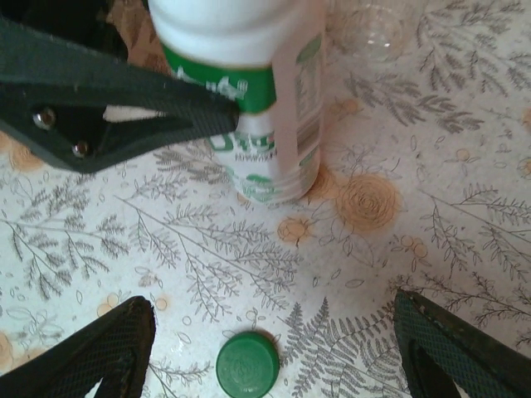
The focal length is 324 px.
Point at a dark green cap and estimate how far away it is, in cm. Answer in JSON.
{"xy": [247, 363], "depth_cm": 20.6}
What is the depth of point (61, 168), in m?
0.137
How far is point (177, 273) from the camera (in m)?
0.232
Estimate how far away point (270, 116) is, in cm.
11.9
